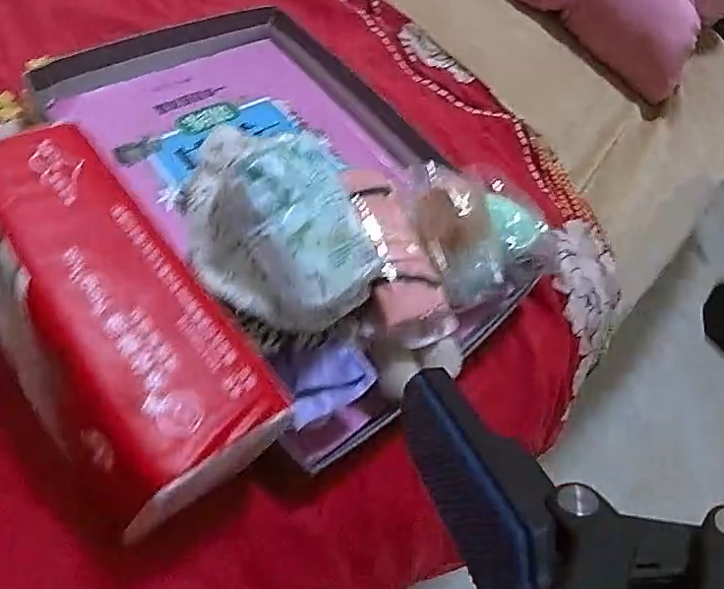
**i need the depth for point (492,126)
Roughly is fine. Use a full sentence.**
Looking through the camera, point (492,126) is about 0.51 m away.

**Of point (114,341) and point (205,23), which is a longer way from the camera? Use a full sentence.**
Comparing point (114,341) with point (205,23), the object at greater depth is point (205,23).

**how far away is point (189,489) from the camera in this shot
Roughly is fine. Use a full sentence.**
In this image, the depth of point (189,489) is roughly 0.21 m.

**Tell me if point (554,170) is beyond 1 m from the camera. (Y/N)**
N

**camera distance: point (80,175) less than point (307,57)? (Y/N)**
Y

